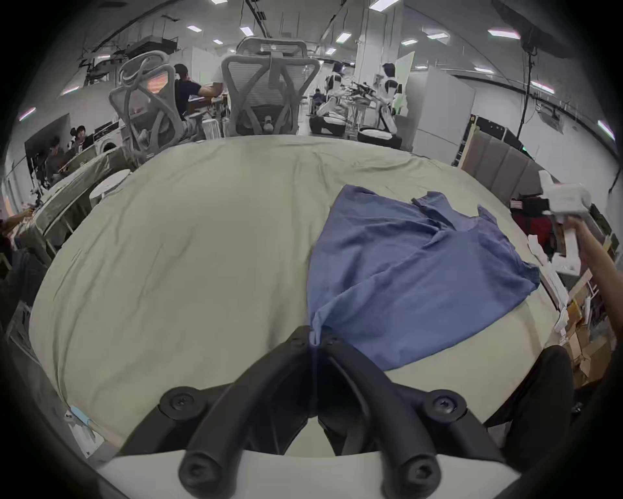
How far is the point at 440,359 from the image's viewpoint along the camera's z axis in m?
0.162

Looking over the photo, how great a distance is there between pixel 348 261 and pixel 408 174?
0.563m

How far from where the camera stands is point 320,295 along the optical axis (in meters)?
0.207

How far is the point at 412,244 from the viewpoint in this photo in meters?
0.296

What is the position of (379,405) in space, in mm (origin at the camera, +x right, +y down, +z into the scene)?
(25, 57, 49)

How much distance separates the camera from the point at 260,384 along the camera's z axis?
0.060m

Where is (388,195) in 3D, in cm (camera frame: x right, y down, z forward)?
(20.2, -14.2, 44.5)

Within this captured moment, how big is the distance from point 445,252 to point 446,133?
3.459 m

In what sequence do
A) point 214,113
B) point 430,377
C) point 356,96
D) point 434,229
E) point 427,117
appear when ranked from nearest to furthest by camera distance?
point 430,377
point 434,229
point 214,113
point 427,117
point 356,96

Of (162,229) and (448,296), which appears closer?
(448,296)

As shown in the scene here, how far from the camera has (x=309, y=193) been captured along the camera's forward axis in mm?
402

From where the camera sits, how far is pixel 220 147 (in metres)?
0.672

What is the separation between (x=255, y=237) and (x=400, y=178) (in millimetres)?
521

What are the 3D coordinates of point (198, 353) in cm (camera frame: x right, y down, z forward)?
(-12.0, 11.0, 15.2)

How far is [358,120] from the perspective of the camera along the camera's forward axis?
9.744ft

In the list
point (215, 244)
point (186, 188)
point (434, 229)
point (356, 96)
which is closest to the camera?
point (215, 244)

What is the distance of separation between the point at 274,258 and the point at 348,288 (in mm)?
112

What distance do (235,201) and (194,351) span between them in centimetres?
29.5

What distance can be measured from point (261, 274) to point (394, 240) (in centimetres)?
22.4

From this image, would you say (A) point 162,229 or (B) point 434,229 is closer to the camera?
(A) point 162,229

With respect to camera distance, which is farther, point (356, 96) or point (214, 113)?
point (356, 96)

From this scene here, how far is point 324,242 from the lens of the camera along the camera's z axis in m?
0.275

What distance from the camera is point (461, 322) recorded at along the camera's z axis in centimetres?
19.0
